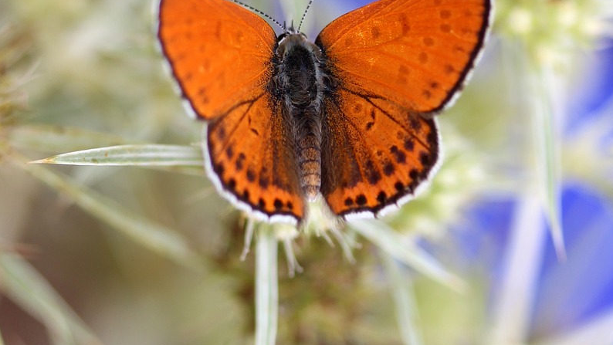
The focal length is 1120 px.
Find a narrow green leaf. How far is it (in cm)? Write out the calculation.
Position in the image: (548, 154)
Endpoints: (540, 69), (562, 258)
Size in the image = √((562 - 540)² + (258 - 69)²) = 190 px
Physical size ≈ 1.8 cm
Distance = focal length · physical size / size in the image = 1120 · 1.8 / 190 = 10.6 cm
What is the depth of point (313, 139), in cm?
10.6
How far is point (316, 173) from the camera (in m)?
0.101
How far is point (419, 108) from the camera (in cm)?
10.0
